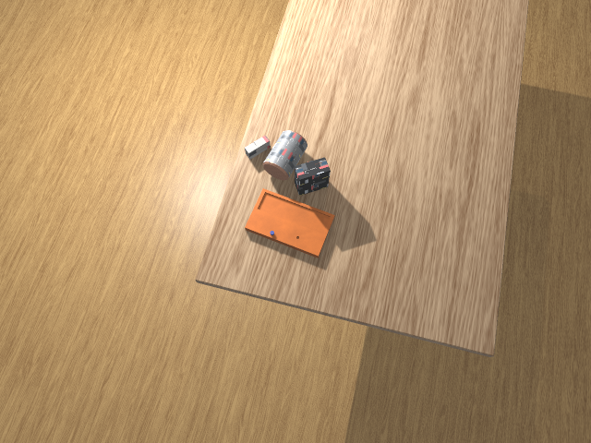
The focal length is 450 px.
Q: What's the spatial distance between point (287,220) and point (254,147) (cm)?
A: ~21.2 cm
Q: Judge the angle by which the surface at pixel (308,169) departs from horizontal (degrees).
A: ~0°
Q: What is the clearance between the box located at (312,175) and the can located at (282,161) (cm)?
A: ~1.2 cm
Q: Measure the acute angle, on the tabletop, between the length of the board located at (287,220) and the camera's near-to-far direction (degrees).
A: ~68°
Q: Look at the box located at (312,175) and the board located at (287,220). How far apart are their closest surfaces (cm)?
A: ~2.2 cm
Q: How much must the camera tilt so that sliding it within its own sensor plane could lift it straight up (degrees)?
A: ~70°
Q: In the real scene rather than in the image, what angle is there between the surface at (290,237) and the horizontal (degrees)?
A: ~0°
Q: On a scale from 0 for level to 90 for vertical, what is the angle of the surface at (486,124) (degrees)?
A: ~0°
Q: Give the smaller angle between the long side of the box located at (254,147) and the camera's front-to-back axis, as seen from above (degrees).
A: ~55°
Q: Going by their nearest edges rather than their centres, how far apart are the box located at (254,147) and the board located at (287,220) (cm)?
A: ~9.8 cm
